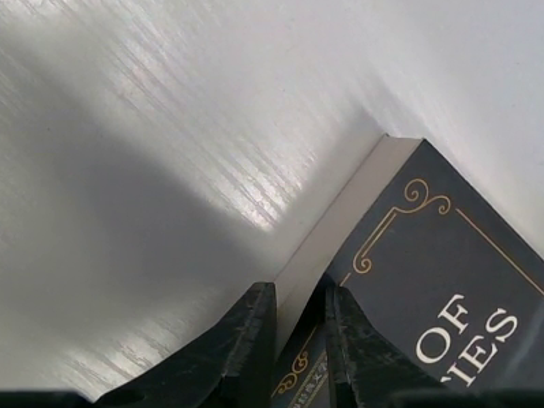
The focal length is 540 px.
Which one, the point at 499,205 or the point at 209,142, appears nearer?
the point at 209,142

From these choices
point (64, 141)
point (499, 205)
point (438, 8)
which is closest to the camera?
point (64, 141)

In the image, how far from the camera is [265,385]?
0.12 m

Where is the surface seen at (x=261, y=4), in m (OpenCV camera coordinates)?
(-0.002, -0.051, 0.140)

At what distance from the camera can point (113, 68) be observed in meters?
0.13

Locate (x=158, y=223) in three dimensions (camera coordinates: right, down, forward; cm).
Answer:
(-2.9, 0.5, 14.3)

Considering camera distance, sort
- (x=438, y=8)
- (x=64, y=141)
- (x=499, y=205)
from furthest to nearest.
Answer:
(x=499, y=205)
(x=438, y=8)
(x=64, y=141)

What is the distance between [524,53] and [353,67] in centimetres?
6.4

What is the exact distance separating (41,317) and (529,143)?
16.3cm

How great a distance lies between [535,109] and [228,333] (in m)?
0.14

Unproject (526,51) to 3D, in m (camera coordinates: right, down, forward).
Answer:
(0.084, -0.051, 0.172)

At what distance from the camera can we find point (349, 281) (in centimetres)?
13.5

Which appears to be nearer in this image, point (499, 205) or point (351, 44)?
point (351, 44)

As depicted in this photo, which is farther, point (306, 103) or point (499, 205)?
point (499, 205)

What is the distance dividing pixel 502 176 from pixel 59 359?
0.15 m

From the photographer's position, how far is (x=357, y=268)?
0.14 m

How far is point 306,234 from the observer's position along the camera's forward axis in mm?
159

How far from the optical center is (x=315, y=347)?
0.444 feet

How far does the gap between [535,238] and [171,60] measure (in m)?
0.14

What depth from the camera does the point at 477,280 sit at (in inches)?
5.79

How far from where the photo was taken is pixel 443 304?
145 mm

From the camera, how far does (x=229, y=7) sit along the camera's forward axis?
5.39 inches

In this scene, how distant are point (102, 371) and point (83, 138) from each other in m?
0.06
